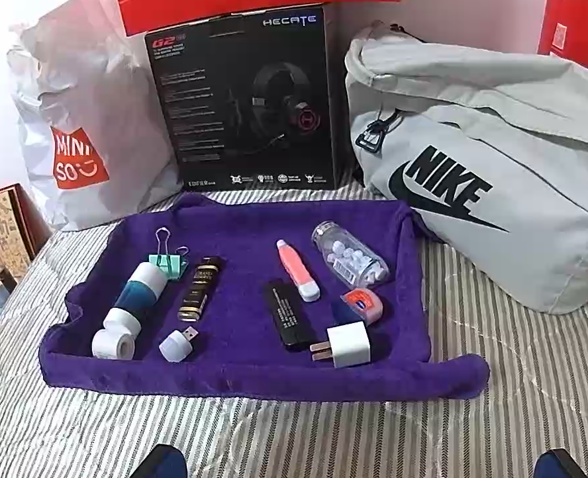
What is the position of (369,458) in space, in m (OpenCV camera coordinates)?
(0.049, 0.146, 0.241)

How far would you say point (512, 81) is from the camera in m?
0.309

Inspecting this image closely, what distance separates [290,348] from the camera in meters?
0.316

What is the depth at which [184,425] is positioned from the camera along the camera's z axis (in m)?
0.284

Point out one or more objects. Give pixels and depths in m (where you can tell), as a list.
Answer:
- purple towel (247,376): 0.270 m
- black stick (289,314): 0.333 m
- blue-and-white bottle (138,296): 0.356 m
- clear pill bottle (351,261)
- dark gold-labelled bottle (201,288): 0.379 m
- white charger (347,344): 0.283 m

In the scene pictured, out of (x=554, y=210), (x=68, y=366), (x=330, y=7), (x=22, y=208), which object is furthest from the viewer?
(x=22, y=208)

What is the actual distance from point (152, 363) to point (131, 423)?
0.059 metres

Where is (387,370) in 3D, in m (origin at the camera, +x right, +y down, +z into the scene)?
(0.061, 0.086, 0.253)

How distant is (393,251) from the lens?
373 mm

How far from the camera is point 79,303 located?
36.5cm

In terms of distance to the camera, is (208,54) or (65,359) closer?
(65,359)

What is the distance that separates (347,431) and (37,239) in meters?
0.853

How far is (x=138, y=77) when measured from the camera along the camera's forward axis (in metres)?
0.456

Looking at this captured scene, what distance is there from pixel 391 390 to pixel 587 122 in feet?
0.829

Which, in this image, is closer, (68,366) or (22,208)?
(68,366)

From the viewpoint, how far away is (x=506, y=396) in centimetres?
25.6

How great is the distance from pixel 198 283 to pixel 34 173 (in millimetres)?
330

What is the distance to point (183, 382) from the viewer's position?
0.938 feet
